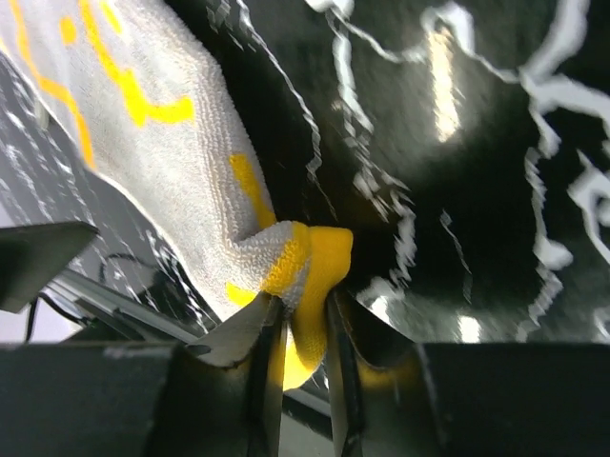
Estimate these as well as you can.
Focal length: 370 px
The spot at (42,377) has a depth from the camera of 32 mm.
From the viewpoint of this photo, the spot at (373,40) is 95 mm away.
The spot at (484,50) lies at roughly 81 mm from the camera.
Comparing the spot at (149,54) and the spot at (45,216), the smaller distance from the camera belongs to the spot at (149,54).
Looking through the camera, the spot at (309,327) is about 133 mm away.
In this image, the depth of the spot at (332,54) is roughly 104 mm.
